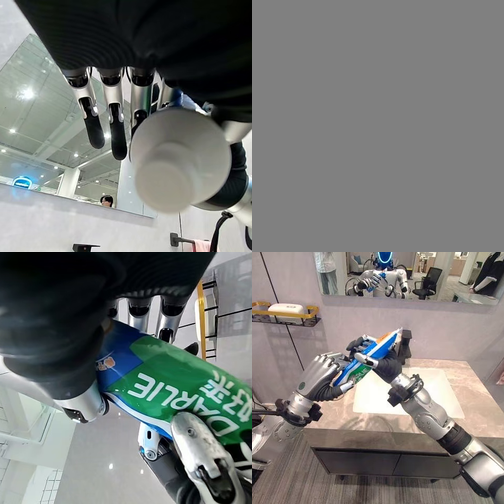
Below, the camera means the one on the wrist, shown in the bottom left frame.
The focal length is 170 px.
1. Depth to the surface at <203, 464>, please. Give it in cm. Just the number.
9.4
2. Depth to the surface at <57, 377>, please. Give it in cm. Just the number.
7.2
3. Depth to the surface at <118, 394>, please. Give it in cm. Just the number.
12.7
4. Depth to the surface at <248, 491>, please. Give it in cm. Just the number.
11.4
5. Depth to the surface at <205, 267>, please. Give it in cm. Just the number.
8.5
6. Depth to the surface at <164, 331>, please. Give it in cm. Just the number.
15.9
